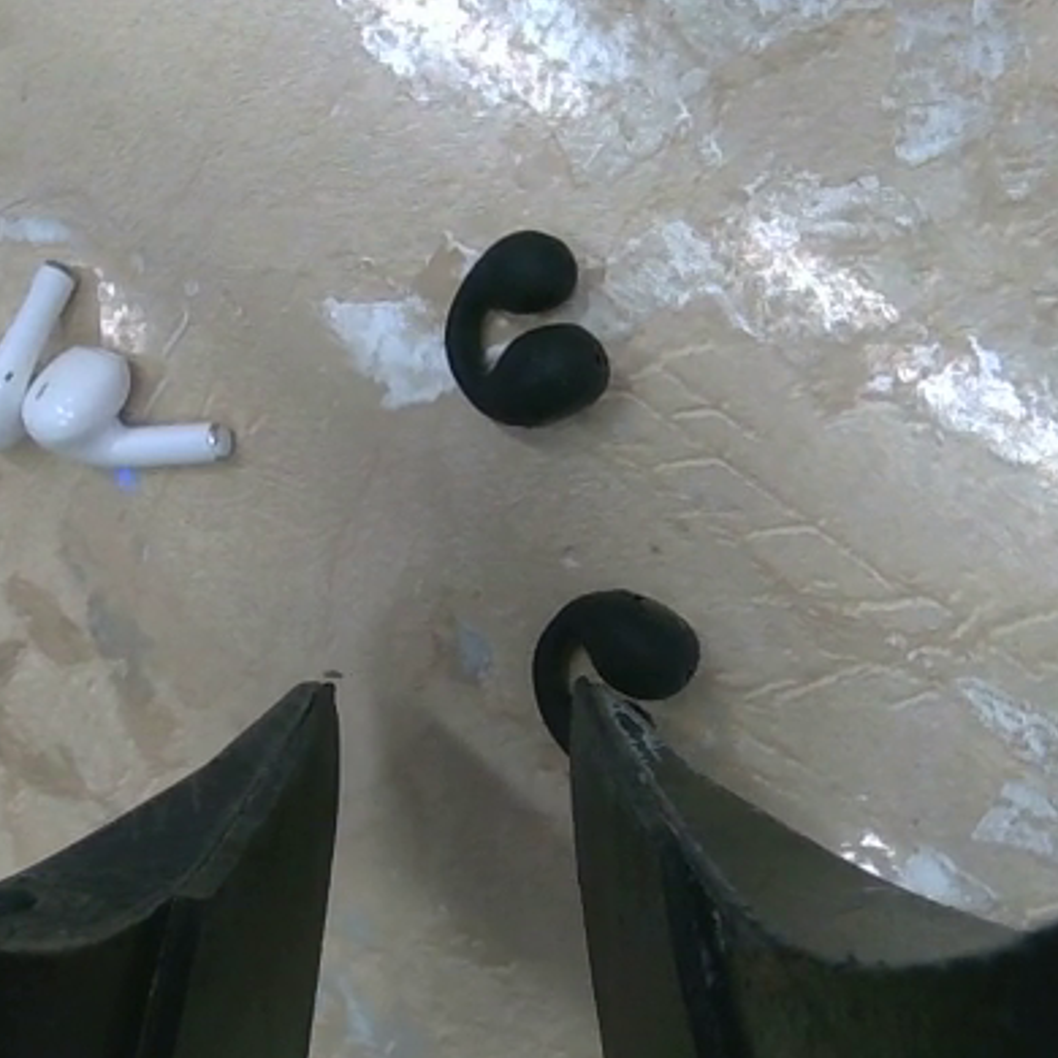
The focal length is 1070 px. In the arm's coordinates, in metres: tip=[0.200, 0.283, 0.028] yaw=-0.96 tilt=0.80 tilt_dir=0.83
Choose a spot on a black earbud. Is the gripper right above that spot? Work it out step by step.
Black earbud: at (552, 373)
Where the gripper would land: (477, 681)
Offset right in the image ≈ 0.014 m
Offset up in the image ≈ 0.046 m
Image right, in the arm's axes = (cos(yaw), sin(yaw)) = (cos(-0.96), sin(-0.96)) = (0.574, -0.819)
Image up, in the arm's axes = (-sin(yaw), cos(yaw)) = (0.819, 0.574)
Move = offset right · image right + offset up · image up = 0.014 · (0.574, -0.819) + 0.046 · (0.819, 0.574) = (0.046, 0.015) m
Goal = tip + move = (0.200, 0.283) + (0.046, 0.015) = (0.246, 0.298) m
Length of the move = √(0.046² + 0.015²) = 0.048 m
Lined up (within 0.02 m)? 0.048 ≥ 0.02, so no
